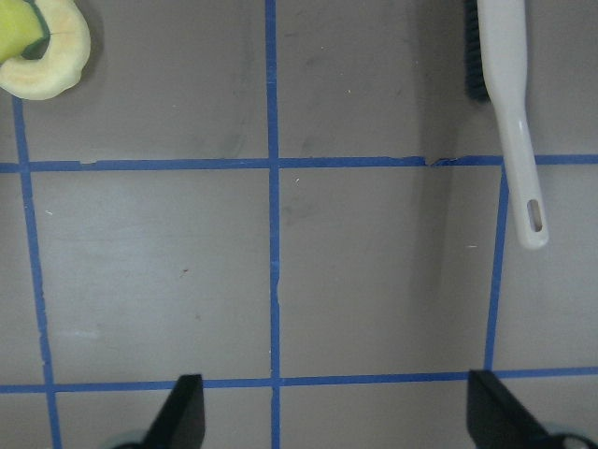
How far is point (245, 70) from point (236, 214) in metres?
0.141

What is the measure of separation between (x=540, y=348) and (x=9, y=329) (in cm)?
58.0

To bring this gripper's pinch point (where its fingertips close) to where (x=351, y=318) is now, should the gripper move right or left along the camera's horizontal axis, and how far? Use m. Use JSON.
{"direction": "right", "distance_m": 0.040}

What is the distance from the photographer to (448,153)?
0.439 metres

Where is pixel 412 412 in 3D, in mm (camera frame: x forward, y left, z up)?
(494, -123, -219)

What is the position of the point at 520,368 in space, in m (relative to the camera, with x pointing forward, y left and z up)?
(0.490, -0.246, -0.167)

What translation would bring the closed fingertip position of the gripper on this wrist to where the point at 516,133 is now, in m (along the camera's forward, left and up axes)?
(0.214, -0.172, 0.136)

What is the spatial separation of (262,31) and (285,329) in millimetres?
303

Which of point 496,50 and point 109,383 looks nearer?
point 496,50

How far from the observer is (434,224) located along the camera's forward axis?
452 millimetres

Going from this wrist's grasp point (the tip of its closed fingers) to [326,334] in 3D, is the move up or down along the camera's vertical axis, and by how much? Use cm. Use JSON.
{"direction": "down", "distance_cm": 6.3}

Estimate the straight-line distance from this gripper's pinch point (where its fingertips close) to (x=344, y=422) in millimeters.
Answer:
375

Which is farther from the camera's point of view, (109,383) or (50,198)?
(109,383)

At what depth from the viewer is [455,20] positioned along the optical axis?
0.414m

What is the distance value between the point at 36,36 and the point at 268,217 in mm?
262

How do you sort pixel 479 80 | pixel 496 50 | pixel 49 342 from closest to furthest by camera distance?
pixel 496 50 → pixel 479 80 → pixel 49 342

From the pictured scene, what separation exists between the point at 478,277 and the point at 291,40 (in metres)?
0.312

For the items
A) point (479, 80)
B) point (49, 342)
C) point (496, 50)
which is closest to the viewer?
point (496, 50)

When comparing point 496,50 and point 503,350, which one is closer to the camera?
point 496,50

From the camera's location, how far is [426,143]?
0.436 meters

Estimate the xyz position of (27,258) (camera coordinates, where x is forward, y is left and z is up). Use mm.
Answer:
(440, 284, -38)

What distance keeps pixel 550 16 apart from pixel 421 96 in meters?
0.145

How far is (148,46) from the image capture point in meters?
0.407

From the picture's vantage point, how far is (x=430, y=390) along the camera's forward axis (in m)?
0.489

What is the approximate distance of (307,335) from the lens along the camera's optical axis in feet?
1.543

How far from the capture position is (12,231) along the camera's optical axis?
434mm

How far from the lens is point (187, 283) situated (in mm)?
453
